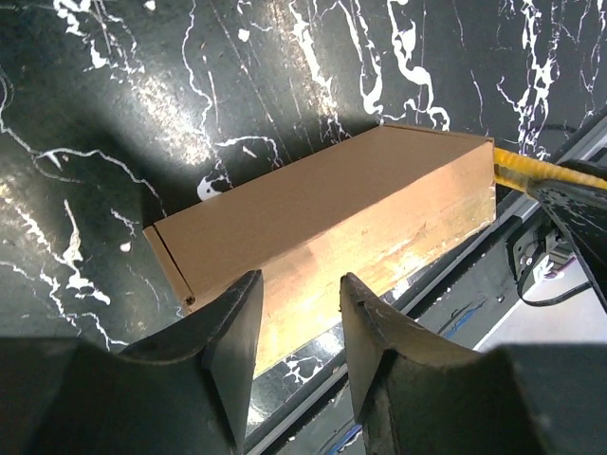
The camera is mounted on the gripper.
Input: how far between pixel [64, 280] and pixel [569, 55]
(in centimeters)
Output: Approximately 47.2 cm.
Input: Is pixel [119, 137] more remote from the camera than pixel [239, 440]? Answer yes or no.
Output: Yes.
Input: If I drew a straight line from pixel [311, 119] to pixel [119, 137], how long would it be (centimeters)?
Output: Approximately 11.6 cm.
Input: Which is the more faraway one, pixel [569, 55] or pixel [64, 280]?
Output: Pixel [569, 55].
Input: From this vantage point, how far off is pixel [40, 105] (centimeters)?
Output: Approximately 16.9 cm.
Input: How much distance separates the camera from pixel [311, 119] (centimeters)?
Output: Approximately 24.3 cm.
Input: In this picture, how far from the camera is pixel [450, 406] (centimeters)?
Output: Approximately 4.8 cm.
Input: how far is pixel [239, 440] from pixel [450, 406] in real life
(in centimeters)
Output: Approximately 7.2 cm.
